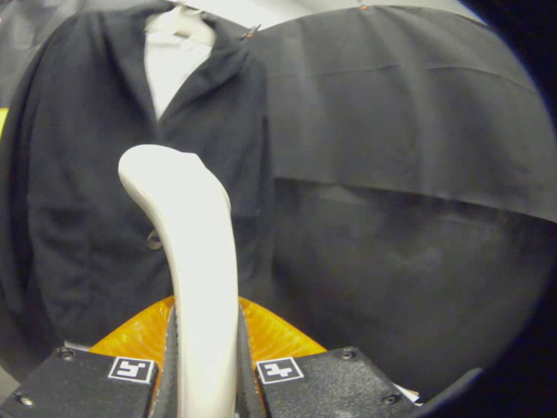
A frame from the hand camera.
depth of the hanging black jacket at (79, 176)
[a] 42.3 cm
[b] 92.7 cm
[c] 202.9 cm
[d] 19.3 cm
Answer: d
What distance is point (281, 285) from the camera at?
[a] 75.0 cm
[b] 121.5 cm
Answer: a
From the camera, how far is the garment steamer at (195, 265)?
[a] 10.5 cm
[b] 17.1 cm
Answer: a
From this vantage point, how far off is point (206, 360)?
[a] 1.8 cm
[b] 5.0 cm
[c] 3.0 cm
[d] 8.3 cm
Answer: d
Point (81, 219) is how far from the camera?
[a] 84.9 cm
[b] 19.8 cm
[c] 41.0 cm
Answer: b
